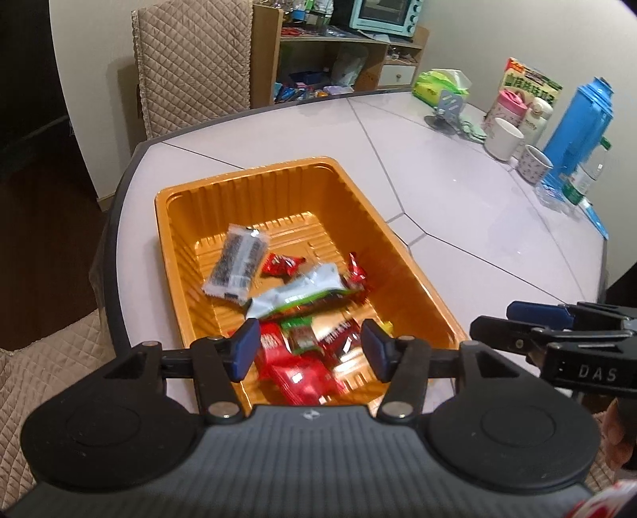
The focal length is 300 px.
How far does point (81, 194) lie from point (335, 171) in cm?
161.7

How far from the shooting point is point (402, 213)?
0.414 meters

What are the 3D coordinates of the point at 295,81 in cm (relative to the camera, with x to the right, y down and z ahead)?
(-6.9, -78.8, 121.4)

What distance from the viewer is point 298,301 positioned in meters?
0.267

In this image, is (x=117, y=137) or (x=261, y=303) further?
(x=117, y=137)

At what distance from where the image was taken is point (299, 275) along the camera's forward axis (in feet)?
0.966

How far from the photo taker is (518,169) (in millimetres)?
589

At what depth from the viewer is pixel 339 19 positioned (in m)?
1.023

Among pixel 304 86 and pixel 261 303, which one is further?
pixel 304 86

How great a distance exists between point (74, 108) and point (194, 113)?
552 millimetres

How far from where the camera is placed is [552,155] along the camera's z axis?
1.860ft

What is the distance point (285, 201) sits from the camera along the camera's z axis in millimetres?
354

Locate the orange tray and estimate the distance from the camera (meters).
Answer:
[354, 191], 0.321 meters

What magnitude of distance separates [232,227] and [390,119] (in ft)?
1.556

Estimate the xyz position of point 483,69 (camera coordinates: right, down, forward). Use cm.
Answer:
(81.9, -86.6, 103.2)

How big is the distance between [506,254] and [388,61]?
120.2 cm

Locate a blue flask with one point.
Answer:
(577, 127)

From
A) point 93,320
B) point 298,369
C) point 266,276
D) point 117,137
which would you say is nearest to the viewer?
point 298,369

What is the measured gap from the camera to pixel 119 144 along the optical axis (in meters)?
1.089
